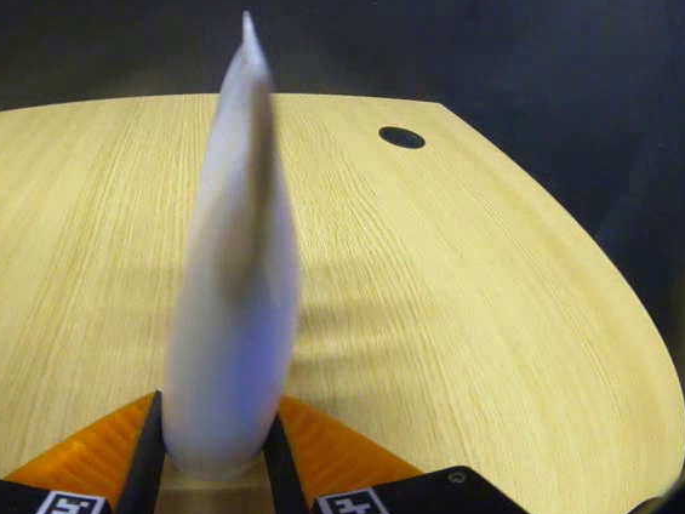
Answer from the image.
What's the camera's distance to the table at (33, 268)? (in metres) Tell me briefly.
0.193 m.

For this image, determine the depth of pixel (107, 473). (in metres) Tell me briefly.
About 0.076 m.

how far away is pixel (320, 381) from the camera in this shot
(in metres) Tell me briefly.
Looks like 0.194 m.

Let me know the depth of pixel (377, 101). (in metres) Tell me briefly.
It's about 0.511 m away.

